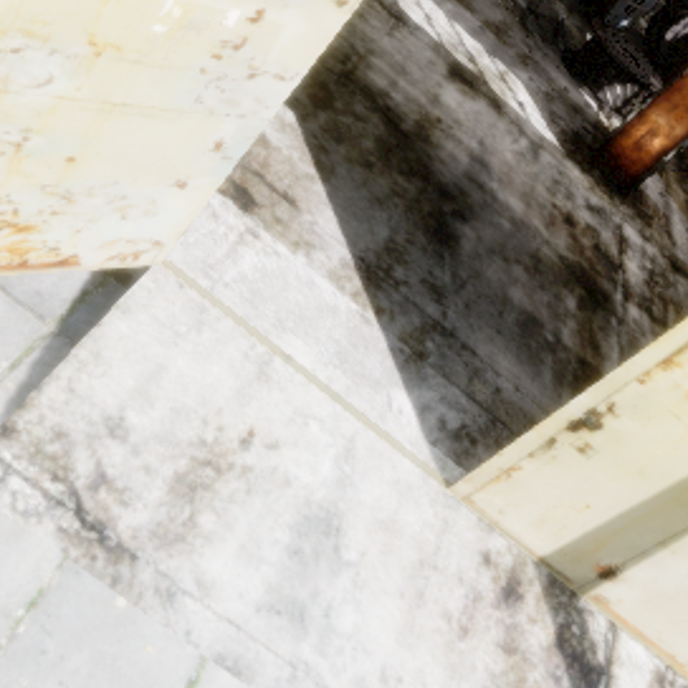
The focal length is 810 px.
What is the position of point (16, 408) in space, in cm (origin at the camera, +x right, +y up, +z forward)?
(-199, -35, 524)

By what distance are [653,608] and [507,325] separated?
3005mm

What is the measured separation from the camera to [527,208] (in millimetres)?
10355

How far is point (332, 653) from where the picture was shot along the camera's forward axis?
5510mm

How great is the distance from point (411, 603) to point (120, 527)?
2.09 m

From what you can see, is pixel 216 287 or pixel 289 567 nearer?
pixel 289 567

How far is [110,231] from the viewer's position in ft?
17.3

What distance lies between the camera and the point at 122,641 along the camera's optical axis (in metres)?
4.89

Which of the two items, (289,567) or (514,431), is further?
(514,431)

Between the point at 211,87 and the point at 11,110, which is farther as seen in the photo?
the point at 211,87

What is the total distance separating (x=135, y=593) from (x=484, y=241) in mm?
5598

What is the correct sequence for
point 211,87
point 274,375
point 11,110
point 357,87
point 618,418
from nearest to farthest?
1. point 11,110
2. point 211,87
3. point 618,418
4. point 274,375
5. point 357,87

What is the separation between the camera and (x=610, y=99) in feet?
50.0

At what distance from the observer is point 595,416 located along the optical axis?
5619mm

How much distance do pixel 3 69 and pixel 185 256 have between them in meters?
2.61

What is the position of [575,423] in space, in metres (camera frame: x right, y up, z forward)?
(1.64, -0.52, 5.71)

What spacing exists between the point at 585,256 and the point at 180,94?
746 centimetres

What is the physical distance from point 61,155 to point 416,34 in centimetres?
846

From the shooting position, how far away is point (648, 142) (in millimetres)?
11802

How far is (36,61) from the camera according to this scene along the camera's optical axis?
3.72 metres

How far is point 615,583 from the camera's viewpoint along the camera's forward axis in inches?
256

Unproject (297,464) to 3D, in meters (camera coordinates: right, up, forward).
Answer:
(-0.31, -0.80, 5.92)

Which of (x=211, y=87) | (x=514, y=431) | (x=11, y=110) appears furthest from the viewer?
(x=514, y=431)
